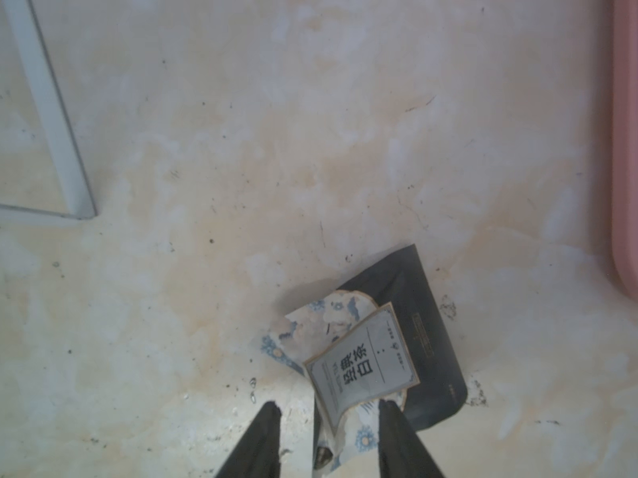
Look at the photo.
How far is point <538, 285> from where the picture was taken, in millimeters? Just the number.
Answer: 116
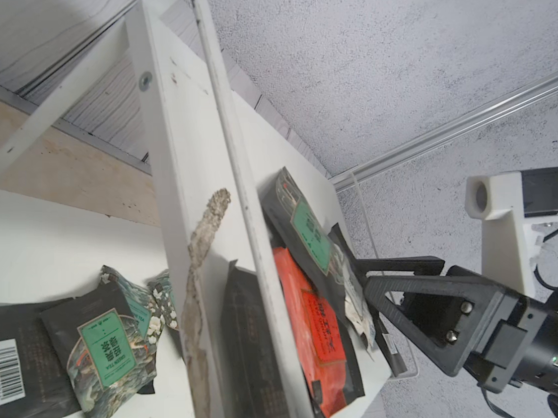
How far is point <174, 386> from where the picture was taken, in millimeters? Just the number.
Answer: 293
